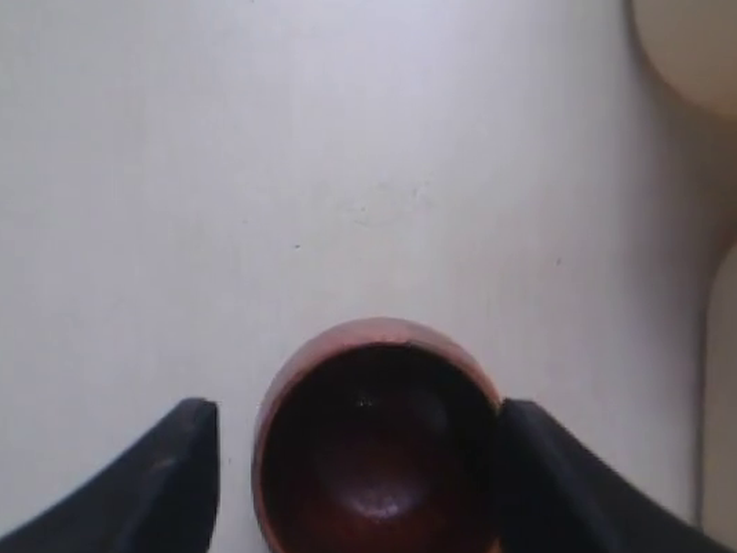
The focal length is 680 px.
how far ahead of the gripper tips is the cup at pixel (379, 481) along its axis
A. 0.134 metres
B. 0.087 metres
B
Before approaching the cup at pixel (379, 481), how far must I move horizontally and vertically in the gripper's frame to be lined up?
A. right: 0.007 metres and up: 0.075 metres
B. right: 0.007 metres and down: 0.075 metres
B
